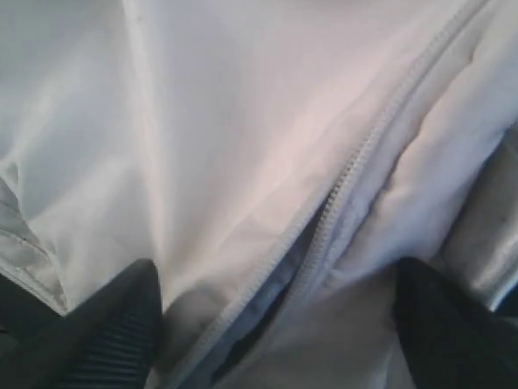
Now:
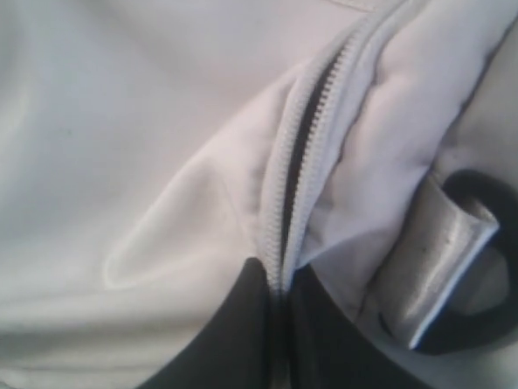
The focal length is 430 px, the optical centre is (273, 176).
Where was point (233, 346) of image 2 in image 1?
on the gripper
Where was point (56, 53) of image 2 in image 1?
out of view
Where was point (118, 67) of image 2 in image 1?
out of view
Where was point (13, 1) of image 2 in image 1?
out of view
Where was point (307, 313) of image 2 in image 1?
on the gripper
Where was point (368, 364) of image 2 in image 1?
on the gripper
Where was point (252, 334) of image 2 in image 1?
on the gripper
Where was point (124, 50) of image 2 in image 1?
out of view
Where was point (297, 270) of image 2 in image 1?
on the gripper
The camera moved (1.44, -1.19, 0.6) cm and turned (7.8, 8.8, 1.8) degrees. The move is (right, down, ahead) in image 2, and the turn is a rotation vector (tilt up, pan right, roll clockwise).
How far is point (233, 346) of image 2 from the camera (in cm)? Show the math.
In image 1: it moves with the camera, so can't triangulate
Depth by eye ≈ 7.6 cm
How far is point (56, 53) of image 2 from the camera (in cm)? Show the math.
In image 1: out of view, so can't triangulate
Depth by eye ≈ 23.5 cm
